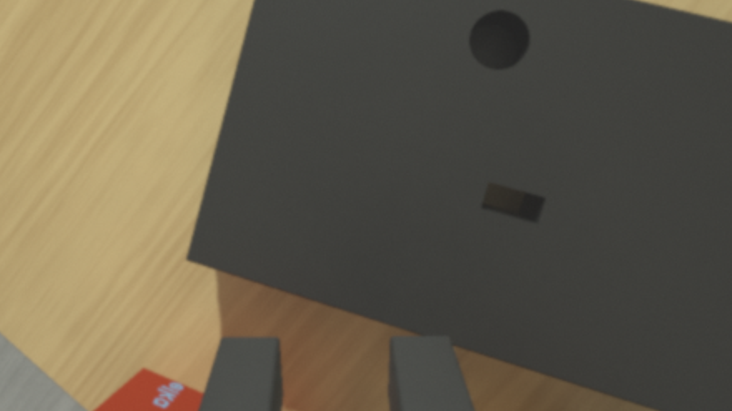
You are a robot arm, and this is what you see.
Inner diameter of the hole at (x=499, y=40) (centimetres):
1.2
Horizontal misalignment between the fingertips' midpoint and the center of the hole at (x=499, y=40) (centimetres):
6.1
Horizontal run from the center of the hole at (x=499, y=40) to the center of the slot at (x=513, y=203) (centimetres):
3.3
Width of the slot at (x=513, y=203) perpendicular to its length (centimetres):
0.6
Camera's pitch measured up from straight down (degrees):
7
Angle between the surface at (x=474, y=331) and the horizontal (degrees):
0
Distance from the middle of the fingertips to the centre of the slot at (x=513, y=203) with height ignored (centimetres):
3.9
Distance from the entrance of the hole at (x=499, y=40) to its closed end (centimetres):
1.4
